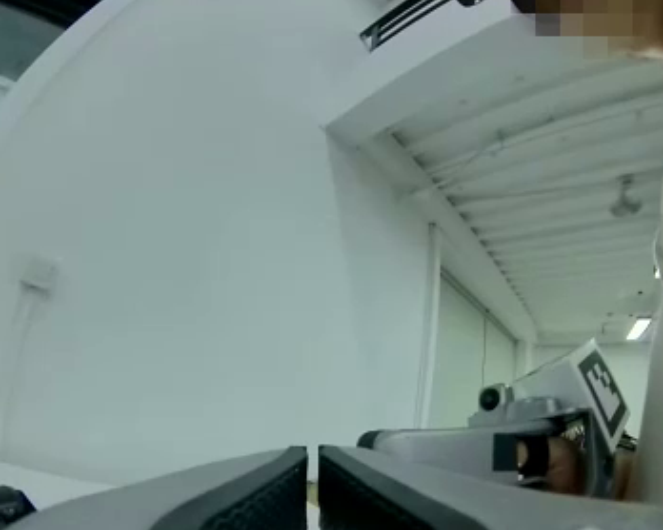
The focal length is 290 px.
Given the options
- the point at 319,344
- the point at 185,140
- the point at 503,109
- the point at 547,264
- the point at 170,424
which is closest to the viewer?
the point at 170,424

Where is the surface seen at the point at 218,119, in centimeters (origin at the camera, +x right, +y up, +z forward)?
(-45.3, 60.6, 108.5)

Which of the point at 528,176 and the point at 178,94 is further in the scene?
the point at 528,176

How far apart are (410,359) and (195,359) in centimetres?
127.2

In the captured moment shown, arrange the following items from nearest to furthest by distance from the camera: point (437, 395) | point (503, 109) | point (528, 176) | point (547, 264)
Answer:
point (503, 109)
point (528, 176)
point (437, 395)
point (547, 264)

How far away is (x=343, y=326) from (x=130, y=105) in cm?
125.6

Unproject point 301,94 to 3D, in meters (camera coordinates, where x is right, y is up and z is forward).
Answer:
(-0.153, 0.931, 1.470)

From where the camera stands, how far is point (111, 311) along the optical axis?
2.290ft

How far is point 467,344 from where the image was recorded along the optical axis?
2724 mm

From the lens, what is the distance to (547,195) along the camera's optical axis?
186.7 cm

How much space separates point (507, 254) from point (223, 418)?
2877 millimetres

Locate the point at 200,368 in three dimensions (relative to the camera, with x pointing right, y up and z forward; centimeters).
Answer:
(-42.4, -33.0, 83.7)

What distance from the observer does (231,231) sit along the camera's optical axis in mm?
1029

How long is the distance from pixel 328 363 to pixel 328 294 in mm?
309

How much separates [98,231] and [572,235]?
10.337 feet

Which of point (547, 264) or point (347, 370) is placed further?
point (547, 264)

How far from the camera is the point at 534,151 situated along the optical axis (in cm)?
159.4

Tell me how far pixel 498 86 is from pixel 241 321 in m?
1.722

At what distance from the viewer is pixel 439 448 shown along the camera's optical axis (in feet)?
0.371

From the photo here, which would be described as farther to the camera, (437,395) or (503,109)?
(437,395)

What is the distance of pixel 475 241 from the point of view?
2.501 meters

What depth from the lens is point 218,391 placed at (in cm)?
85.5

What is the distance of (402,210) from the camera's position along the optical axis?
1.915m
